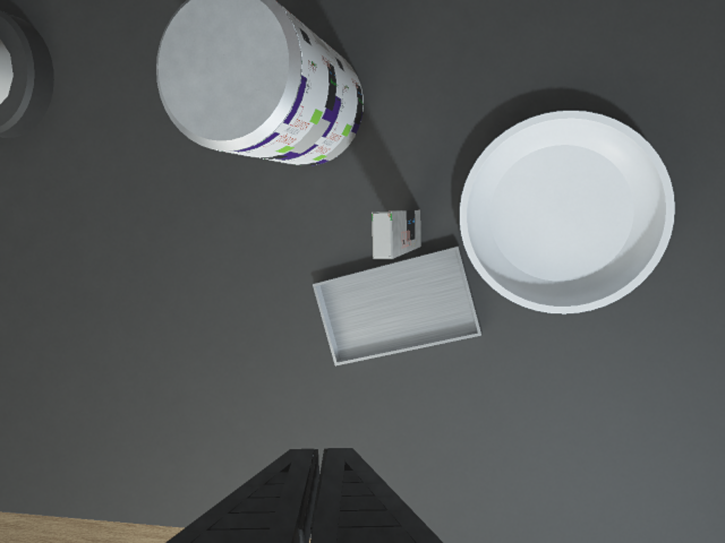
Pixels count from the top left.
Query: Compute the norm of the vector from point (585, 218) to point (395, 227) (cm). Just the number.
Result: 11.8
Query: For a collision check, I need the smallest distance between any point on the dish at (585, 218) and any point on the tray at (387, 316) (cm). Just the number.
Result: 0.7
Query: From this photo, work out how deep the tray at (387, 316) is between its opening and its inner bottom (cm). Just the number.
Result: 0.8
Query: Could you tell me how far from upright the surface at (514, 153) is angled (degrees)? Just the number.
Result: 57
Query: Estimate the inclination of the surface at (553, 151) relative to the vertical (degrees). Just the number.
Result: 88
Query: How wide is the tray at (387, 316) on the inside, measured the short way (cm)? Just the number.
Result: 5.2
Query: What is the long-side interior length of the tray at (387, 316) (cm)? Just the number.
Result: 9.3
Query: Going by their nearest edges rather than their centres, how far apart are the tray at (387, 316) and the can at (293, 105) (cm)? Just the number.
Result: 7.3
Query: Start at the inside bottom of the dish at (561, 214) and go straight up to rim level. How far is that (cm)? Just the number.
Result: 1.6
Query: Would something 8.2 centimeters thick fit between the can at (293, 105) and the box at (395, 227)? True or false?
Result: false
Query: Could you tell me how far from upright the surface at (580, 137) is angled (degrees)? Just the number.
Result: 57
